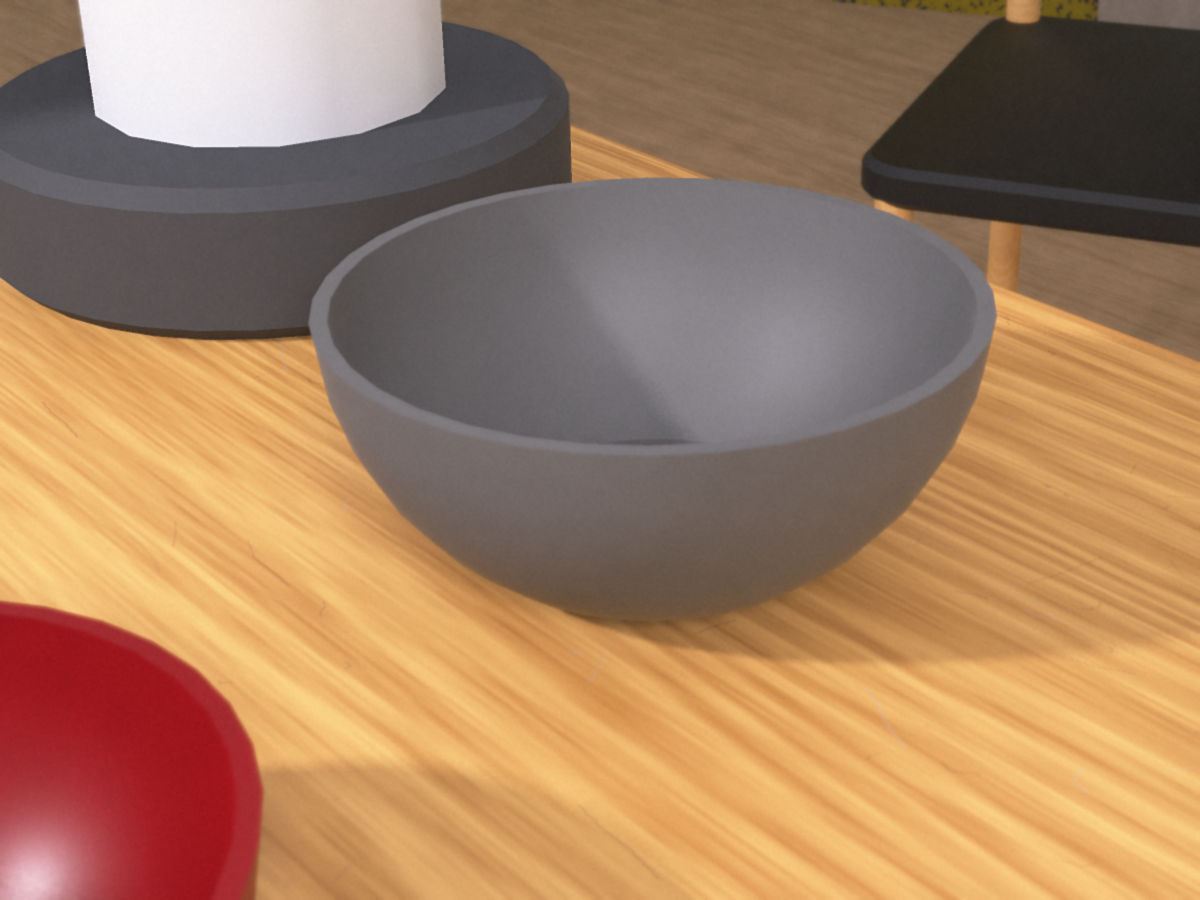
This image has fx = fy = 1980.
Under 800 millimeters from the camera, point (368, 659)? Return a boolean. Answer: True
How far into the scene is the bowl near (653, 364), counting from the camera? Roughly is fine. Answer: 381 millimeters
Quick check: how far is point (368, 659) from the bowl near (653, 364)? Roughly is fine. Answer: 91 millimeters
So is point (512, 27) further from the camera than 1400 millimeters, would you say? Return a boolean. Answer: True
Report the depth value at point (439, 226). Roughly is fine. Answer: 364 millimeters
